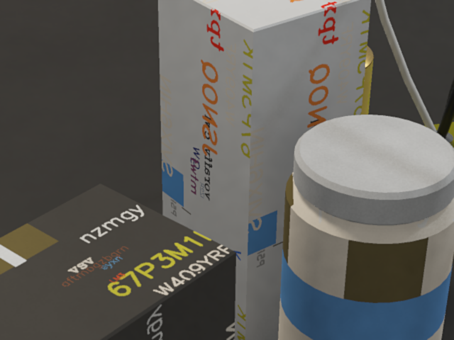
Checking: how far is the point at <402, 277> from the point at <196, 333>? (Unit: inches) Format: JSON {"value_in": 4.2}
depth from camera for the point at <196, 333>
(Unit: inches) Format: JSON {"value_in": 13.7}
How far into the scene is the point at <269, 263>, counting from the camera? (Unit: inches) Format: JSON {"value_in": 20.1}
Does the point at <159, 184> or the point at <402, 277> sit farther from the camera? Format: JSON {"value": "point at <159, 184>"}
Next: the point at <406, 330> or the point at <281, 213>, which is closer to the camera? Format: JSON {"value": "point at <406, 330>"}
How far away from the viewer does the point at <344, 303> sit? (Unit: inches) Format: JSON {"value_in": 16.8}
